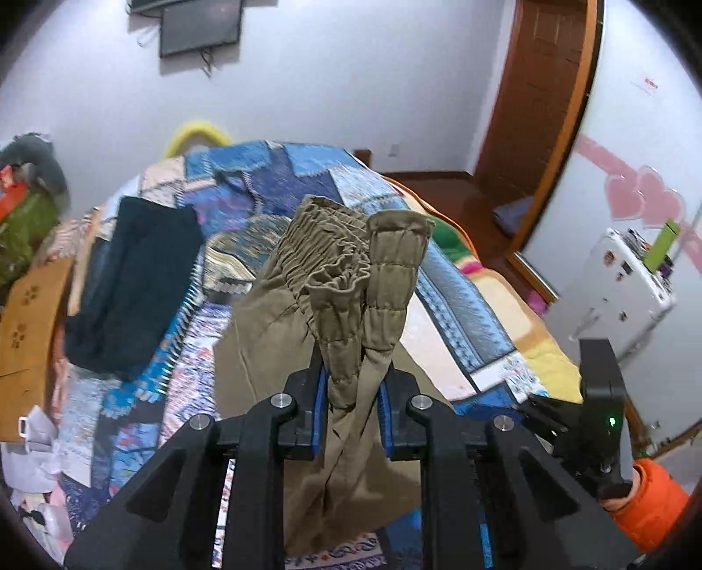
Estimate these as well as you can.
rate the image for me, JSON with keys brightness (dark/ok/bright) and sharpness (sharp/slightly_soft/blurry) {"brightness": "ok", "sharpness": "slightly_soft"}
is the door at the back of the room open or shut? It looks open, swung back from the frame.
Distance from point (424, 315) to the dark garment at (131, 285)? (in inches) 18.4
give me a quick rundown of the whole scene A two-jaw black gripper is over a bed with a patchwork-patterned cover, and an olive-brown piece of clothing is bunched up at the jaws. Another dark piece of cloth lies on the left of the bed. Behind are pale walls, a brown door and pink heart decorations on the right.
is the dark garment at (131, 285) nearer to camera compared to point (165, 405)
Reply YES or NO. NO
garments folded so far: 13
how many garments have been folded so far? 13 garments
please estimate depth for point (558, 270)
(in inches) 41.5
